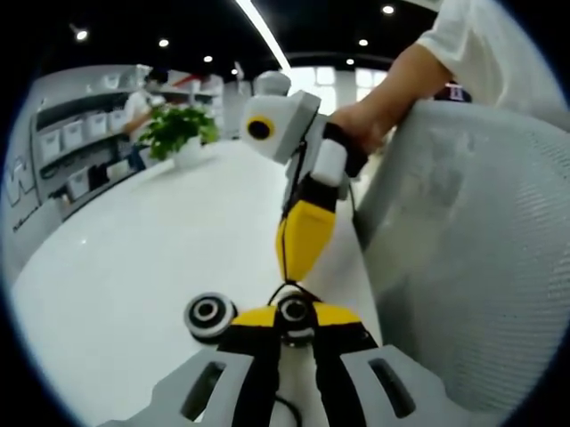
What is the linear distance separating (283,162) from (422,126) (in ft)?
0.58

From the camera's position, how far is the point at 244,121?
0.16m

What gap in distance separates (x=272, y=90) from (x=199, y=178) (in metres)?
0.46

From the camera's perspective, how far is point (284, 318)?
0.379 feet

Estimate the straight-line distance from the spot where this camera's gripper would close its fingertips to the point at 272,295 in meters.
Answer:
0.05

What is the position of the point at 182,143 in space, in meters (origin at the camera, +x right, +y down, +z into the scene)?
(-0.440, -0.304, 0.624)

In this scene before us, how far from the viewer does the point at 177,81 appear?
8.001 feet

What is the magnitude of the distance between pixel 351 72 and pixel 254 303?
18.138ft

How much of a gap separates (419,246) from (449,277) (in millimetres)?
48

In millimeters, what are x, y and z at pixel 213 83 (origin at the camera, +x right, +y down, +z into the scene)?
(-1796, -3118, 3226)

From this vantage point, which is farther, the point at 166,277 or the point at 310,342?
the point at 166,277

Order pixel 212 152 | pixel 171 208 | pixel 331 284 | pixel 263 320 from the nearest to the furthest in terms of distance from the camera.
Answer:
pixel 263 320
pixel 331 284
pixel 171 208
pixel 212 152

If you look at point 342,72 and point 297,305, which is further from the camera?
point 342,72

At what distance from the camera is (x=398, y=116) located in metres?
0.19

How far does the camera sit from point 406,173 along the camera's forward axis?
19.2 centimetres

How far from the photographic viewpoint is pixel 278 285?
0.17 m

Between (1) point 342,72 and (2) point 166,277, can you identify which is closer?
(2) point 166,277

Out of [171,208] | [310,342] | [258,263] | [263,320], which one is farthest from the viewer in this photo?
[171,208]

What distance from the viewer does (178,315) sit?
13.4cm

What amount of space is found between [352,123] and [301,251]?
14.9 centimetres

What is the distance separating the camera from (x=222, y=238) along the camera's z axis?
238 mm

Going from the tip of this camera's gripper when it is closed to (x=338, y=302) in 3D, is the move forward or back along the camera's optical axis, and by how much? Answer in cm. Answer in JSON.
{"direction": "forward", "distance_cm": 3.1}

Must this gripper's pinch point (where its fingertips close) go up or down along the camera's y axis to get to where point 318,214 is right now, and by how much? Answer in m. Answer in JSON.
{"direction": "up", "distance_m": 0.061}

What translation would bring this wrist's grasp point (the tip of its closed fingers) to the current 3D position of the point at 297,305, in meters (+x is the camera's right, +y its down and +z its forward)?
(0.001, 0.003, 0.010)

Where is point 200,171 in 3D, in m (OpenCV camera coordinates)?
(-0.326, -0.174, 0.609)

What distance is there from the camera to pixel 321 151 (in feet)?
0.40

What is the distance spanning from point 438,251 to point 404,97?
0.19 m
